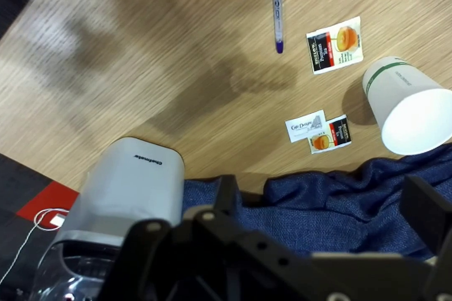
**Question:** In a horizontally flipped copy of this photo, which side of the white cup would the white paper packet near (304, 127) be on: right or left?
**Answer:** right

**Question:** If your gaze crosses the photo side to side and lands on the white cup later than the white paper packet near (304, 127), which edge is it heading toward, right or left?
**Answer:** right

